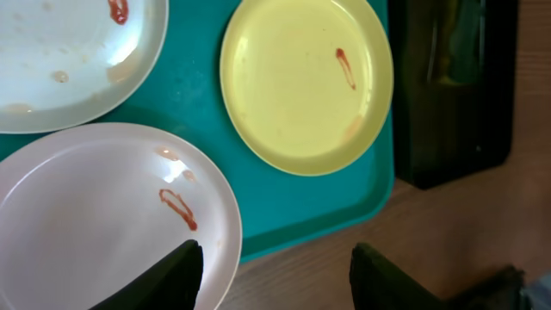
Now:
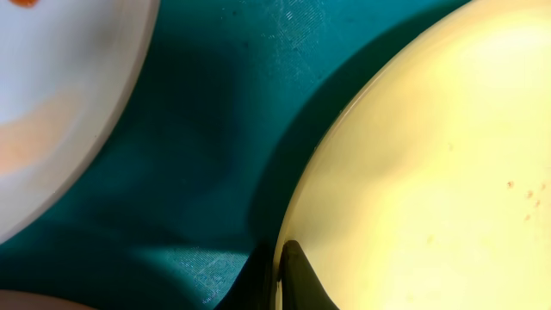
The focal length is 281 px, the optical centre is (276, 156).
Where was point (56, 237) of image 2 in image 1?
[134, 112]
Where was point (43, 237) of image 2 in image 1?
[130, 112]
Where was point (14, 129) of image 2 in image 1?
[118, 67]
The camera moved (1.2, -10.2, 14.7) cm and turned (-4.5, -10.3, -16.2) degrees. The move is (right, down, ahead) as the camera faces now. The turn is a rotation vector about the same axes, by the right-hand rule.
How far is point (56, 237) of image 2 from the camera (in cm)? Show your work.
Match in image 1: (134, 112)
Lens distortion: small
Without the rotation = (134, 112) rotated by (4.5, 10.3, 16.2) degrees = (210, 63)
Shift in y = 63 - 237 = -174 px
Pixels from centre = 63 - 156 = -93 px
Depth = (focal length * move down - pixels from centre * move ahead) / shift = (281 * (-10.2) - (-93) * 14.7) / (-174) = (-2866.2 - (-1367.1)) / (-174) = -1499.1 / (-174) = 8.6 cm
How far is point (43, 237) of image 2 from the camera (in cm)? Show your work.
Match in image 1: (130, 112)
Lens distortion: small
Without the rotation = (130, 112) rotated by (4.5, 10.3, 16.2) degrees = (206, 63)
Shift in y = 63 - 237 = -174 px
Pixels from centre = 63 - 156 = -93 px
Depth = (focal length * move down - pixels from centre * move ahead) / shift = (281 * (-10.2) - (-93) * 14.7) / (-174) = (-2866.2 - (-1367.1)) / (-174) = -1499.1 / (-174) = 8.6 cm
